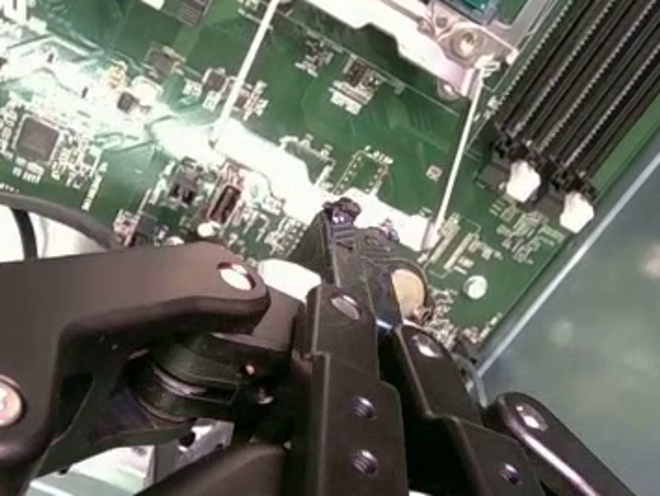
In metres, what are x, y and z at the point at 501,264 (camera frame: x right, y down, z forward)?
(0.056, 0.006, 0.247)

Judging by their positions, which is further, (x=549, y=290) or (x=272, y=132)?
(x=549, y=290)

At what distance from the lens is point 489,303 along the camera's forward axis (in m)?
0.254

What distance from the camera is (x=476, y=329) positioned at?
25.8 cm

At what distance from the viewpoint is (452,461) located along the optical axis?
3.90 inches

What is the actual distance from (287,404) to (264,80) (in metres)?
0.131

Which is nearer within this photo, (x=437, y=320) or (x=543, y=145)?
(x=543, y=145)

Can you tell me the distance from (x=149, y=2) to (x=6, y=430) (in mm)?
145

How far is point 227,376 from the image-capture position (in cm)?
11.3

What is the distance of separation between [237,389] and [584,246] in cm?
15.8

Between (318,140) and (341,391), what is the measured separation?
138 mm

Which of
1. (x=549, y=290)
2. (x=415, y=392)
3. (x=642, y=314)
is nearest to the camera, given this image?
(x=415, y=392)

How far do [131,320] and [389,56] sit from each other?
5.64 inches

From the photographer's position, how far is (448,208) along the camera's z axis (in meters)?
0.237

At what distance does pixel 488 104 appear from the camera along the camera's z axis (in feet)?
0.732

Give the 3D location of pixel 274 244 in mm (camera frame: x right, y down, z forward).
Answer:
(-18, -1, 239)

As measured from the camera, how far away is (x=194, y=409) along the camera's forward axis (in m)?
0.112

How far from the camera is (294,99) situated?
21.9cm

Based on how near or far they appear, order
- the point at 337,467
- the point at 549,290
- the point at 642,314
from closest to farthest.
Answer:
the point at 337,467, the point at 642,314, the point at 549,290

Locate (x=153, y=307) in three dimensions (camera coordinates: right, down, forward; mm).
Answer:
(-24, 8, 98)

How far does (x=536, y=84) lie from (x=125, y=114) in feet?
0.392

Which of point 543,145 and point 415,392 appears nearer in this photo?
point 415,392

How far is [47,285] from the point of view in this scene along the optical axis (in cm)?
9.1
